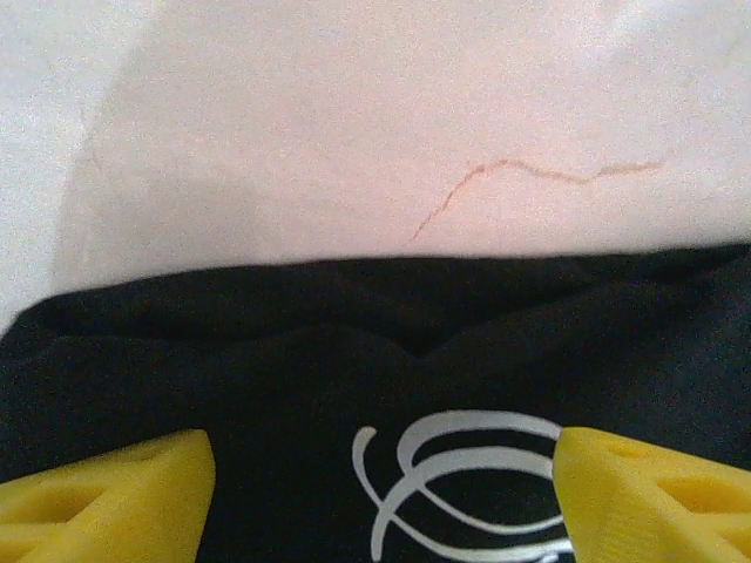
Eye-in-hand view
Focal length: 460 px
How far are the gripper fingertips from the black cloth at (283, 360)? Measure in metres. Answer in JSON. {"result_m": 0.029}
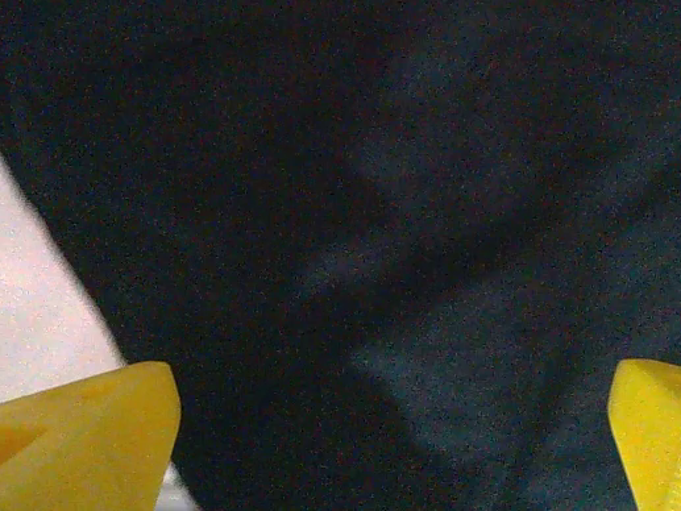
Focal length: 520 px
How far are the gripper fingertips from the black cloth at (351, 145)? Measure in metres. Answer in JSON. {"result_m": 0.060}
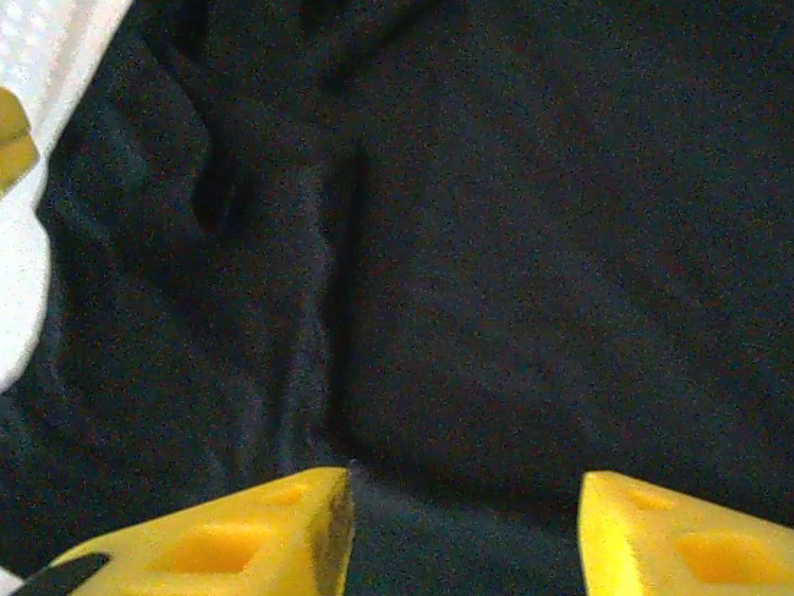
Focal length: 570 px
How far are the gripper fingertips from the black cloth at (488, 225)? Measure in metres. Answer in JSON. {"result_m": 0.129}
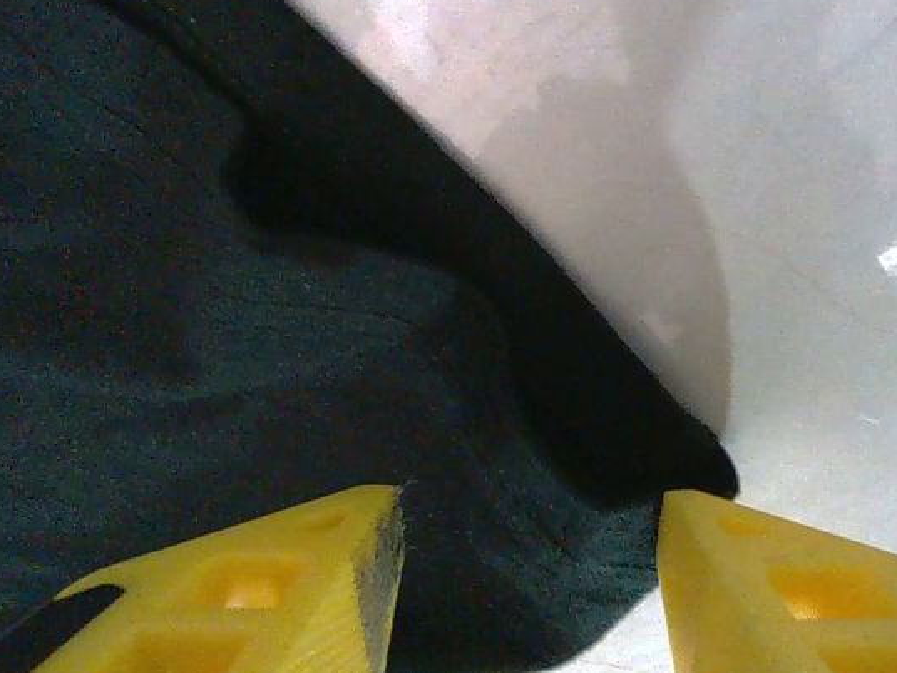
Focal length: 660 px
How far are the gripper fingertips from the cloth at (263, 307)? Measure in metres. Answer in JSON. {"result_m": 0.054}
